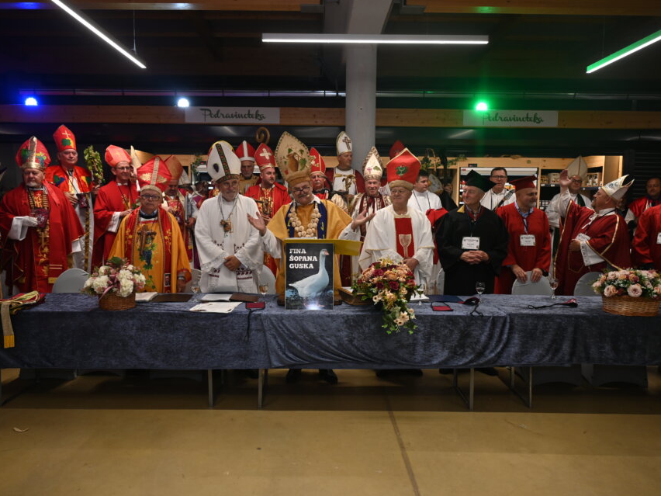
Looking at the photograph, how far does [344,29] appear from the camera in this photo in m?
6.90

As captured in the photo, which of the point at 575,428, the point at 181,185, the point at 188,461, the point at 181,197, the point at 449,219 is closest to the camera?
the point at 188,461

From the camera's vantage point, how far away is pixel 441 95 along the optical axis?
387 inches

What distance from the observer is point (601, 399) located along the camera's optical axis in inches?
140

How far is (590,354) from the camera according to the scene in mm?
3125

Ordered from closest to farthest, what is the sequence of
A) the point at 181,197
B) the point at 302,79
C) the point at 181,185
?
the point at 181,197, the point at 181,185, the point at 302,79

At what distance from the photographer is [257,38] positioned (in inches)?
338

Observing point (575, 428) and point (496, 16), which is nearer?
point (575, 428)

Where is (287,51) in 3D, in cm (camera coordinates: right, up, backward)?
(-94, 425, -923)

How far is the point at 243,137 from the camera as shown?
9.48m

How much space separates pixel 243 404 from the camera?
3.33 metres

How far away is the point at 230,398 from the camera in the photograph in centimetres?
344

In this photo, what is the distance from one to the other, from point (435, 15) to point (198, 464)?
7.66 metres

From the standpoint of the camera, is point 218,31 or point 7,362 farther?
point 218,31

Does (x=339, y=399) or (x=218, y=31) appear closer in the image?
(x=339, y=399)

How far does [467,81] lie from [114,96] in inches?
318

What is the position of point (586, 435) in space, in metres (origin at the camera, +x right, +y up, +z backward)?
(1.76, -1.29, -2.99)

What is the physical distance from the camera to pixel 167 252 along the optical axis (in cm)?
413

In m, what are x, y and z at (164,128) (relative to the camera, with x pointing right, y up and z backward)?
(-3.66, 2.62, -9.29)

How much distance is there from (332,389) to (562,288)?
3.15 meters

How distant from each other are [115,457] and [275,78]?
8856 mm

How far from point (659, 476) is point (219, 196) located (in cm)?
381

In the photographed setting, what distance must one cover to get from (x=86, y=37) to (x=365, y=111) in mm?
6092
